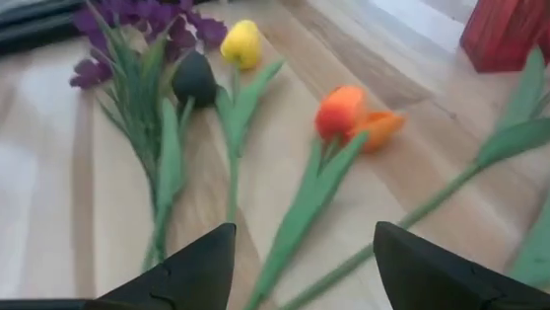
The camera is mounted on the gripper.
[request] For this frame, decide whether the end effector is aligned with the yellow tulip at pixel (x=241, y=44) to within 3.8 centimeters.
[reply] no
[request] Operator question: how far should I jog the arm left/right and up/down to center on the sprigs at pixel (x=137, y=31)? Use a full sentence.
[reply] Aligning the claw with the sprigs at pixel (x=137, y=31) in the gripper's frame takes 15.4 centimeters to the left and 8.4 centimeters up.
[request] What's the forward offset of the sprigs at pixel (x=137, y=31) from the fingertips along the tool axis? Use a full sentence.
[reply] The remaining forward travel before the fingers are even with the sprigs at pixel (x=137, y=31) is 26.5 centimeters.
[request] What's the along-axis gap between the gripper tips and the yellow tulip at pixel (x=241, y=44)? Use a full sentence.
[reply] Measured along the approach axis, the fingertips are short of the yellow tulip at pixel (x=241, y=44) by 19.8 centimeters.
